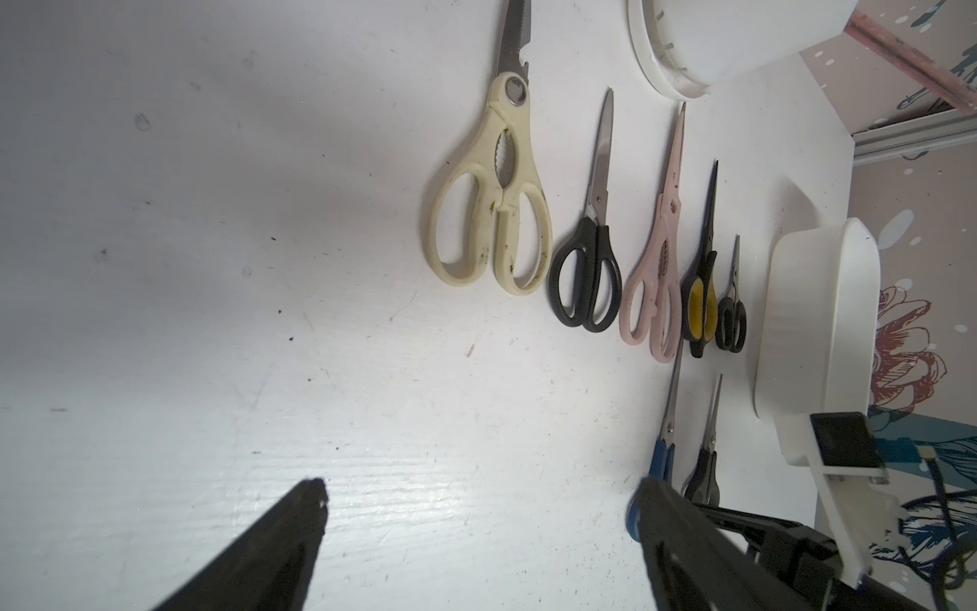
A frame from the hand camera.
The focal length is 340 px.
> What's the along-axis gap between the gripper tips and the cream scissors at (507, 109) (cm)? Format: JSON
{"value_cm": 16.1}
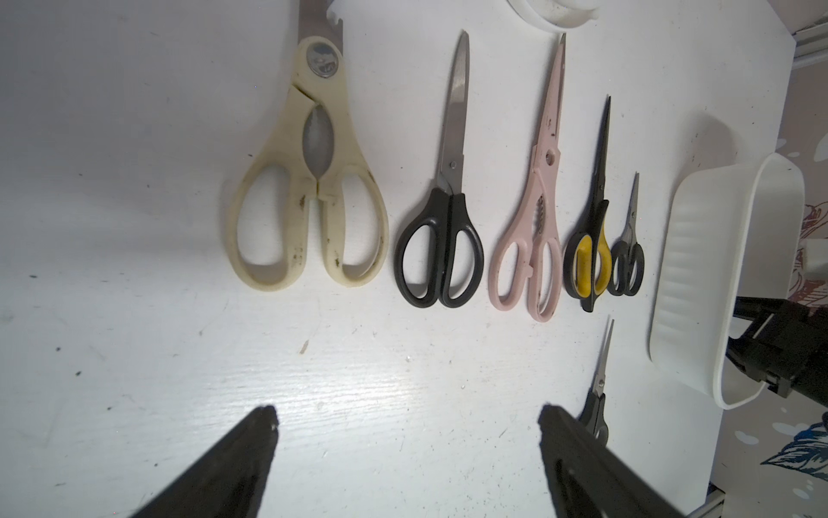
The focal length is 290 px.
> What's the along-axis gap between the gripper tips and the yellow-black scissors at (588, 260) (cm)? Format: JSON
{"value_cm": 16.5}
